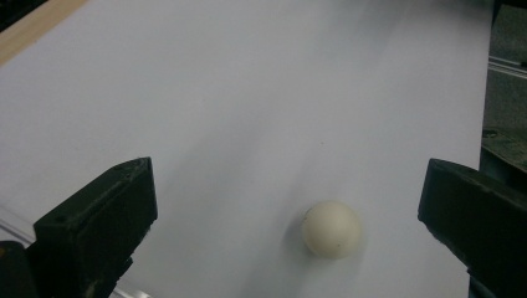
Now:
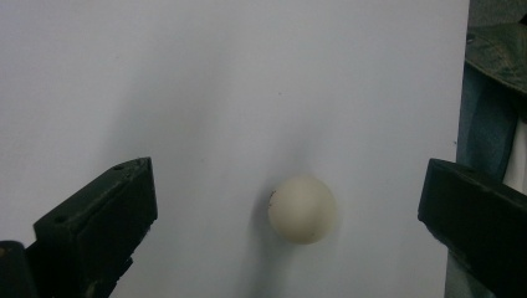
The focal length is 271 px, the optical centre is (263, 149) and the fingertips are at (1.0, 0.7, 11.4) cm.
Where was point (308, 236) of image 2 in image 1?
[335, 247]
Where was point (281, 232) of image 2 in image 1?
[311, 241]
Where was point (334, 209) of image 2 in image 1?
[359, 233]
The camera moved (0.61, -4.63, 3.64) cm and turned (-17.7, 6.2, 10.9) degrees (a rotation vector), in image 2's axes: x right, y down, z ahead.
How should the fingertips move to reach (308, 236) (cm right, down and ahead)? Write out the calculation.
Same point in image 1: (335, 247)
Lens distortion: small
Corrected for the turn = (335, 247) rotated by (17.7, -6.2, -10.9) degrees = (310, 147)
Disparity in y = 147 - 236 = -89 px
Pixels from centre = 147 - 149 = -2 px
Depth = (focal length * move down - pixels from centre * move ahead) / disparity = (271 * (-4.63) - (-2) * 3.64) / (-89) = (-1254.73 - (-7.28)) / (-89) = -1247.45 / (-89) = 14.0 cm
Right of the camera = (x - centre x) * depth / focal length = (308 - 263) * 14.0 / 271 = 2.3 cm
Down from the camera = (y - centre y) * depth / focal length = (236 - 149) * 14.0 / 271 = 4.5 cm
Offset = (right, down, depth) - fingertips = (2.3, 4.5, 14.0) - (1.0, 0.7, 11.4) = (1.3, 3.8, 2.6) cm
Between the fingers? no
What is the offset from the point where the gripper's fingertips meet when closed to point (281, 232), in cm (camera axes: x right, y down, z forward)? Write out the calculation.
Same point in image 1: (311, 241)
Lens distortion: small
Corrected for the turn = (311, 241) rotated by (17.7, -6.2, -10.9) degrees = (287, 146)
Disparity in y = 146 - 232 = -86 px
Pixels from centre = 146 - 149 = -3 px
Depth = (focal length * move down - pixels from centre * move ahead) / disparity = (271 * (-4.63) - (-3) * 3.64) / (-86) = (-1254.73 - (-10.92)) / (-86) = -1243.81 / (-86) = 14.5 cm
Right of the camera = (x - centre x) * depth / focal length = (281 - 263) * 14.5 / 271 = 1.0 cm
Down from the camera = (y - centre y) * depth / focal length = (232 - 149) * 14.5 / 271 = 4.4 cm
Offset = (right, down, depth) - fingertips = (1.0, 4.4, 14.5) - (1.0, 0.7, 11.4) = (0.0, 3.7, 3.1) cm
Between the fingers? no
